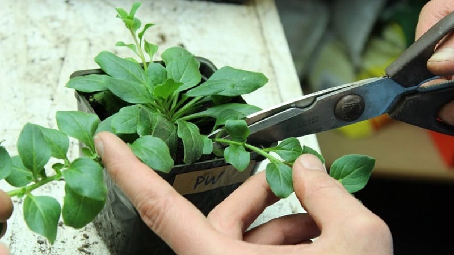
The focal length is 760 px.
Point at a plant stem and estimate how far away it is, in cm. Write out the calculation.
Position in the image: (249, 148)
Edges: (214, 138), (284, 162)
Apparent size = sqrt((284 - 214)^2 + (162 - 138)^2) = 74 px
True size: about 3.9 cm
Depth = focal length * true size / apparent size = 760 * 3.9 / 74 = 40.1 cm
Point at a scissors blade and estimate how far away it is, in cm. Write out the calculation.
Position in the image: (324, 111)
Edges: (251, 131), (413, 87)
Apparent size = sqrt((413 - 251)^2 + (131 - 87)^2) = 168 px
True size: about 9.5 cm
Depth = focal length * true size / apparent size = 760 * 9.5 / 168 = 43.0 cm
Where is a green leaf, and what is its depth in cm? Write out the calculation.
Position in the image: (230, 83)
Edges: (188, 91), (267, 78)
Apparent size = sqrt((267 - 188)^2 + (91 - 78)^2) = 80 px
True size: about 4.4 cm
Depth = focal length * true size / apparent size = 760 * 4.4 / 80 = 41.8 cm
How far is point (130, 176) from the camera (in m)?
0.365
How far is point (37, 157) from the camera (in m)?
0.358
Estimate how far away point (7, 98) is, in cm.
52.7
